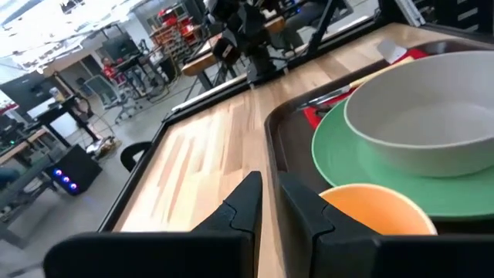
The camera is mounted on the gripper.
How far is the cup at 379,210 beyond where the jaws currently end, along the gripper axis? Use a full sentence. The approach-axis offset between the TCP and the cup at 379,210 is 2.4in.
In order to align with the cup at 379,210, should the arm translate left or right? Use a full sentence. To grasp the cup at 379,210, the jaws have to slide right.
